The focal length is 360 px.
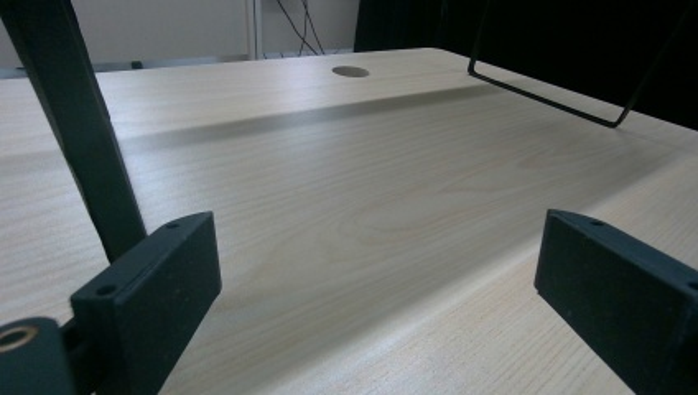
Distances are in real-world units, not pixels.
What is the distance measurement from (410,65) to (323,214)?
0.434 m

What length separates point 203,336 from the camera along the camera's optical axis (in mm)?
145

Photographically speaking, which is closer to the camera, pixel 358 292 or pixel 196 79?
pixel 358 292

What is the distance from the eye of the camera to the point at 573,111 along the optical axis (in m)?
0.447

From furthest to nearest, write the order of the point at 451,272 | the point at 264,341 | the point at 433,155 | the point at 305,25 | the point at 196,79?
the point at 305,25 → the point at 196,79 → the point at 433,155 → the point at 451,272 → the point at 264,341

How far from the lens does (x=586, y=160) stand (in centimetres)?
33.2

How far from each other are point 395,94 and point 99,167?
0.373 meters

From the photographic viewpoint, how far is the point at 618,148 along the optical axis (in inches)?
14.28

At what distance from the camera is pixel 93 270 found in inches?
6.60

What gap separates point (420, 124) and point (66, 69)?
0.309 m

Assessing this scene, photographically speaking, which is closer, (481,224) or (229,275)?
(229,275)

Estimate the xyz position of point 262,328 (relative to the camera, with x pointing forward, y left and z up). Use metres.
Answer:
(0.151, 0.036, -0.055)

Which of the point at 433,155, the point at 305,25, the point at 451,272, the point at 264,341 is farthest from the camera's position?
the point at 305,25

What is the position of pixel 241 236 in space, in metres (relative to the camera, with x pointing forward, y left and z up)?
(0.198, 0.060, -0.021)

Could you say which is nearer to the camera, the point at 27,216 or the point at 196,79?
the point at 27,216

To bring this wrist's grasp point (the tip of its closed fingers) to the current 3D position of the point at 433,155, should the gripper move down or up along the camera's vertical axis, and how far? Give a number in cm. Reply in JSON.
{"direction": "up", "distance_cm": 4.4}

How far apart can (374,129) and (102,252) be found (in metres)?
0.237

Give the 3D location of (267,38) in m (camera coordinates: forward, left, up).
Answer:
(1.631, 0.373, 0.730)

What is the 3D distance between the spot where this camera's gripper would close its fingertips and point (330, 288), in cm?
7.1

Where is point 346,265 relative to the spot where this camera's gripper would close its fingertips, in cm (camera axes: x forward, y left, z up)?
(7.2, 1.1, -2.8)

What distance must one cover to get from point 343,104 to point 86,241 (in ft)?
0.893

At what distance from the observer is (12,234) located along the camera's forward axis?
182mm

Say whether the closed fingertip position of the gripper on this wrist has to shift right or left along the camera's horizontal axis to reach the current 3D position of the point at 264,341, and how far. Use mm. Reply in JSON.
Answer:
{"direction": "left", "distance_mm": 44}

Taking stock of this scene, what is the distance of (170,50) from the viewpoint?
4.687 ft

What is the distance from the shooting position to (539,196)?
0.267 meters

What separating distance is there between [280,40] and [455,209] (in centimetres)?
165.8

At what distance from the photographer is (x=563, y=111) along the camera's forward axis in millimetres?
451
